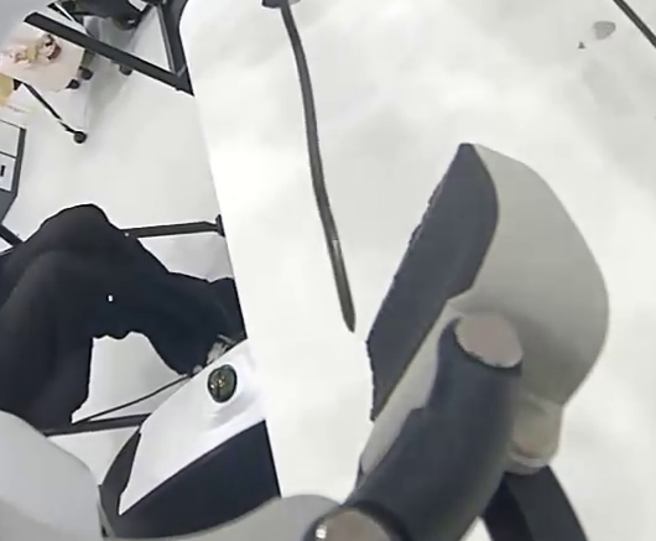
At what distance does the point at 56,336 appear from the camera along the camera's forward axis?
34.23 inches

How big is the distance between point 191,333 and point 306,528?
93.2cm

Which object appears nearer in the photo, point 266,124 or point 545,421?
point 545,421

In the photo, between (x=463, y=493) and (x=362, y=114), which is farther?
(x=362, y=114)

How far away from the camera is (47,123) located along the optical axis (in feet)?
6.504

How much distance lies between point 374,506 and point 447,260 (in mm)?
37

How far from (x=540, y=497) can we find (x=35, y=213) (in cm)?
203.0

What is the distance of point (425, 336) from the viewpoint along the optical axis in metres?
0.094

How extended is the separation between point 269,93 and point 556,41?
0.205 metres

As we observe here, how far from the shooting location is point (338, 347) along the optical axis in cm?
33.4

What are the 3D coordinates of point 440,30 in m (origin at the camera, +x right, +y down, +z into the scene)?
(0.061, -0.124, 0.329)

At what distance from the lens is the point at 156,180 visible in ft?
4.455

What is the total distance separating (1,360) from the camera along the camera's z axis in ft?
2.911

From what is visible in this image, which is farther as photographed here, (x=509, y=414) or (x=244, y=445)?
(x=244, y=445)

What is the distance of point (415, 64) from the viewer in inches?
13.26

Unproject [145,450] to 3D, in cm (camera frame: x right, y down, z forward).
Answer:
(-26.3, 26.1, 92.1)

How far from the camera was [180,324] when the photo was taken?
96.1cm
